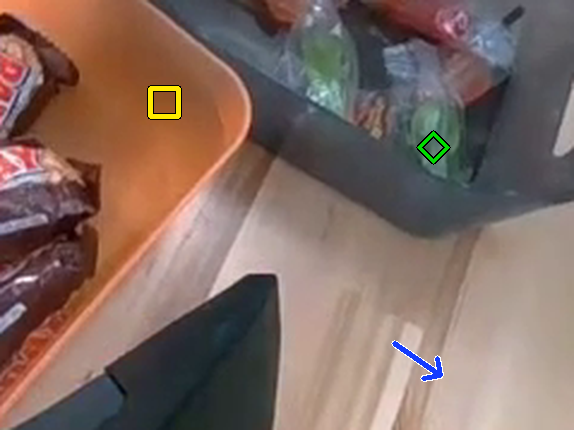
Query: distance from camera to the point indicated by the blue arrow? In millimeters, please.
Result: 324 mm or so.
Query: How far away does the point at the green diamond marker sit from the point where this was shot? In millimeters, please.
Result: 332 mm, roughly.
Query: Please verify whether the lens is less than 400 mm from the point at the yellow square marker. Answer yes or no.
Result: Yes
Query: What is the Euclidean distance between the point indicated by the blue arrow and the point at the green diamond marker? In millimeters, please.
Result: I get 97 mm.
